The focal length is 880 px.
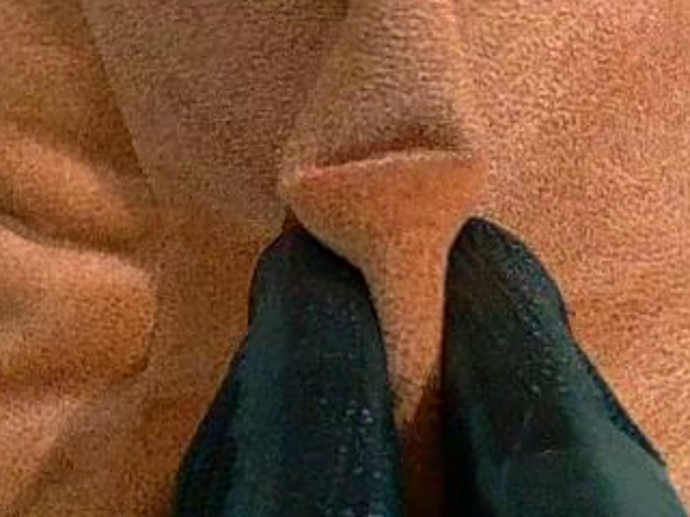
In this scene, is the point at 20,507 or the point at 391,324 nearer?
the point at 391,324

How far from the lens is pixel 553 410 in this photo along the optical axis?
66mm

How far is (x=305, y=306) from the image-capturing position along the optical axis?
71 mm

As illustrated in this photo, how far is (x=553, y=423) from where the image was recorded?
0.214 feet

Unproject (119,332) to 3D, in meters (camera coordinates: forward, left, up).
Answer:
(0.109, 0.028, -0.009)

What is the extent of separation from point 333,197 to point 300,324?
0.013 metres

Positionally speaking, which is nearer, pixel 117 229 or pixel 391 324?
pixel 391 324

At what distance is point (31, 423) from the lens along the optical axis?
0.107 metres

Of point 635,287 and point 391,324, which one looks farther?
point 635,287

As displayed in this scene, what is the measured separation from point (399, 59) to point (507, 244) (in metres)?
0.020

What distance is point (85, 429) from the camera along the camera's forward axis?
106mm

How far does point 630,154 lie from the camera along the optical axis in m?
0.107

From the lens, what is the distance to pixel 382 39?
0.081m

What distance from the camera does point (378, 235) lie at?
7.5 centimetres

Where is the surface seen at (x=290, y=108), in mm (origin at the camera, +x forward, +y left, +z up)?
(94, 6, 16)

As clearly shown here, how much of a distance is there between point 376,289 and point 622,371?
0.044 meters

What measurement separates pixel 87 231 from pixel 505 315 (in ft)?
0.207

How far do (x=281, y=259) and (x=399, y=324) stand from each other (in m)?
0.014

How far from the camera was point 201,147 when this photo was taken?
0.341 ft

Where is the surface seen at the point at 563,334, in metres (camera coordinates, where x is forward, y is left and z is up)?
(0.071, -0.018, -0.006)

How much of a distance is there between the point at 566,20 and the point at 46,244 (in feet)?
0.234
